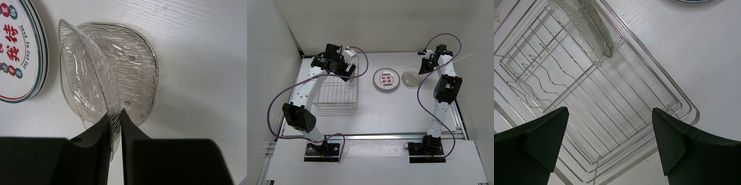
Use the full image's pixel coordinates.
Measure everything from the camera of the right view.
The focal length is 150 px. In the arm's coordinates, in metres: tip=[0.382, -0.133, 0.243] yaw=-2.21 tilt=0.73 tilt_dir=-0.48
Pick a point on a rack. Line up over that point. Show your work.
Rack: at (675, 93)
Spot straight below the gripper: (625, 85)
Offset right in the picture ≈ 0.119 m
Offset up in the picture ≈ -0.015 m
Picture right, in the arm's axes = (cos(yaw), sin(yaw)) = (cos(-2.21), sin(-2.21)) = (-0.597, -0.803)
Picture up, in the arm's axes = (-sin(yaw), cos(yaw)) = (0.803, -0.597)
Move = offset right × picture right + offset up × picture up = 0.119 × (-0.597, -0.803) + (-0.015) × (0.803, -0.597) = (-0.083, -0.087) m
Target = tip + move = (0.382, -0.133) + (-0.083, -0.087) = (0.299, -0.220) m
Length of the move = √((-0.083)² + (-0.087)²) = 0.120 m
Lined up to begin with (within 0.02 m)? 0.120 ≥ 0.02, so no
